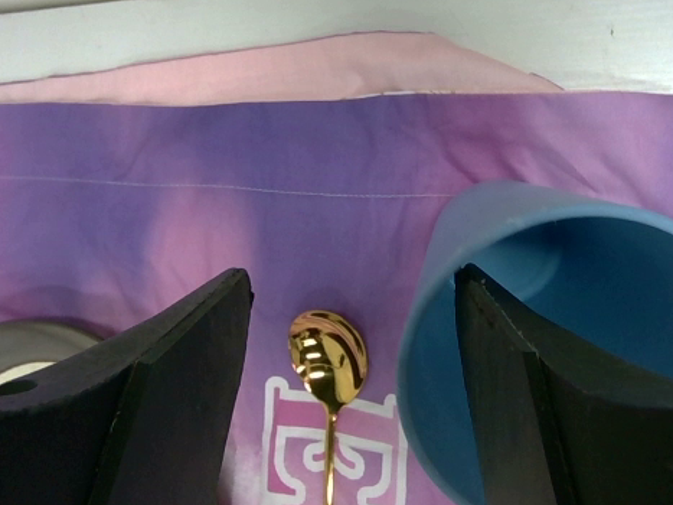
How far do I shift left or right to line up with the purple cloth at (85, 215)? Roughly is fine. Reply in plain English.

Taken left-right from the claw, the purple cloth at (85, 215) is located 15 centimeters left.

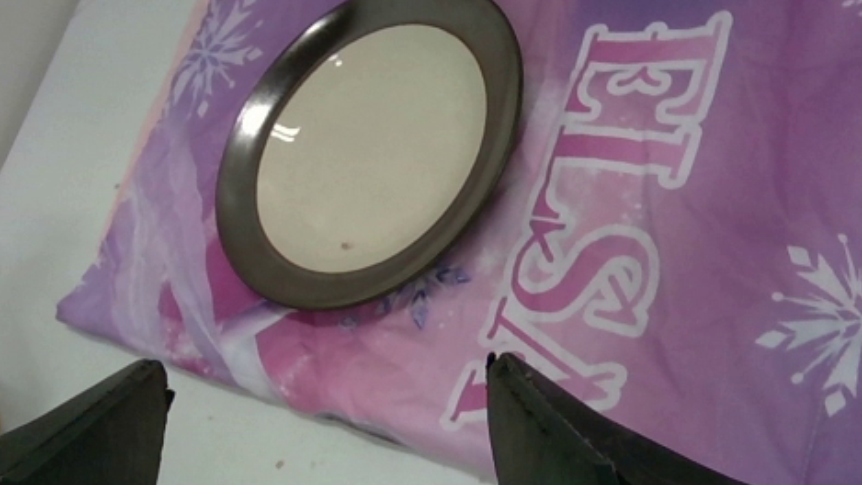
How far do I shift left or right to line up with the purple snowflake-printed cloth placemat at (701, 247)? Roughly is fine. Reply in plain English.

Taken left-right from the claw, the purple snowflake-printed cloth placemat at (701, 247) is located 16 centimeters right.

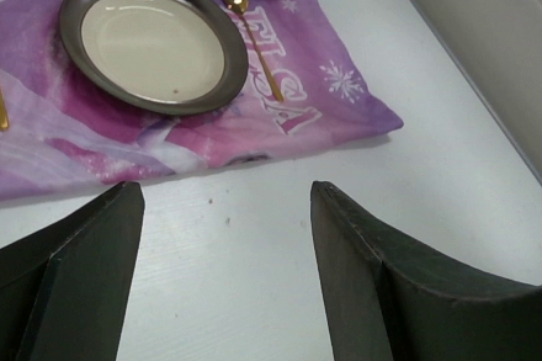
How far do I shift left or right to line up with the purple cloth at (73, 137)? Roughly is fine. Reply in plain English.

Taken left-right from the claw, the purple cloth at (73, 137) is located 15 centimeters left.

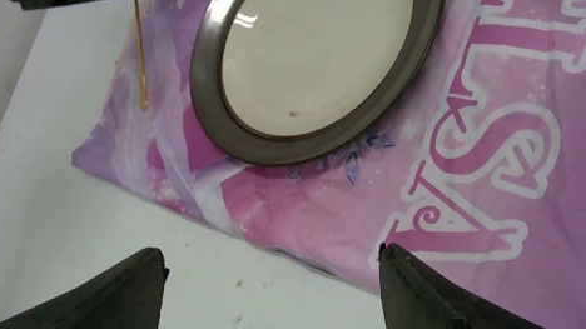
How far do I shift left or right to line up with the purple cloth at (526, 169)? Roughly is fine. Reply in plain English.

Taken left-right from the claw, the purple cloth at (526, 169) is located 14 centimeters right.

